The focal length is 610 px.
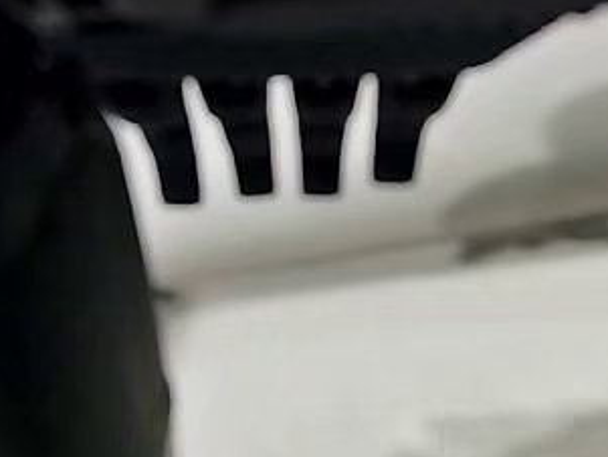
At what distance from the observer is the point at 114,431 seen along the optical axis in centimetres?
8.6

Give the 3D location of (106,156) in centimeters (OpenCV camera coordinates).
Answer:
(-2.5, -0.9, 7.8)

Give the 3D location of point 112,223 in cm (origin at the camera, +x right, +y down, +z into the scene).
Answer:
(-2.5, -0.1, 8.1)

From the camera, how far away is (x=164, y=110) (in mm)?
97

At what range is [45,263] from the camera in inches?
2.66

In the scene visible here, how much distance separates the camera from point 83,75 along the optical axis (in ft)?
0.219

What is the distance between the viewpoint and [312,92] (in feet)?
0.350

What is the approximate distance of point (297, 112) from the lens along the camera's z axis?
0.114m

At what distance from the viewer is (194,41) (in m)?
0.067

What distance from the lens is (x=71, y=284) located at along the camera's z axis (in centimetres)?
7.2

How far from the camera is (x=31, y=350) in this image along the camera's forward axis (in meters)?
0.069

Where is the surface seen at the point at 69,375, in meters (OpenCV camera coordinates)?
(-0.028, 0.017, 0.074)
